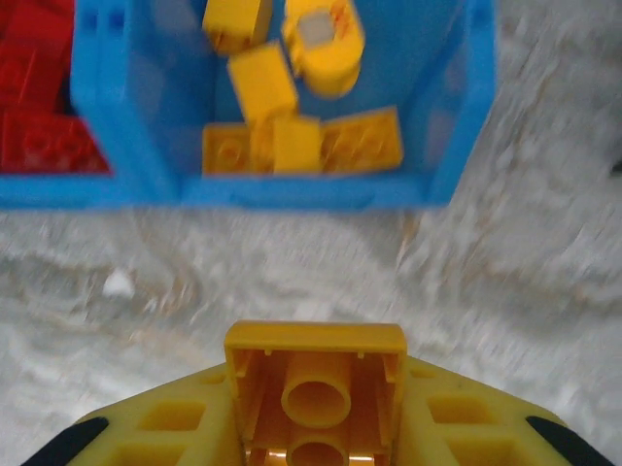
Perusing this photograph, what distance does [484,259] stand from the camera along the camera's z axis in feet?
0.81

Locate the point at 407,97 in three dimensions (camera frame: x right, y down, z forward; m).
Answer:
(0.063, -0.090, 0.250)

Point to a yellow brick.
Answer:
(316, 383)

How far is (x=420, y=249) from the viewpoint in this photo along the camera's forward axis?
0.816 feet

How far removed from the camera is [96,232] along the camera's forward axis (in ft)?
0.85

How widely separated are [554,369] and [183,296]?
0.809 feet

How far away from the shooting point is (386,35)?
0.25m

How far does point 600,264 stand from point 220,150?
0.829ft

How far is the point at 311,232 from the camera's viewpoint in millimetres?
252

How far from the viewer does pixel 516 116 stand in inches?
9.83

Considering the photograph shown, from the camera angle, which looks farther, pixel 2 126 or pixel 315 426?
pixel 2 126

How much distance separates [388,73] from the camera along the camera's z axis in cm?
25.2

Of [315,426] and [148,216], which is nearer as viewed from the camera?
[315,426]

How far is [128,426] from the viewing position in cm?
6.1

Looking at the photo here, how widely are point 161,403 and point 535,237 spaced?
0.815ft

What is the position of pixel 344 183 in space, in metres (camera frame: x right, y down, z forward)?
(0.017, -0.026, 0.197)

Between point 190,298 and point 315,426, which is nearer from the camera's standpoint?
point 315,426

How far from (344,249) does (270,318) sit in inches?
2.63
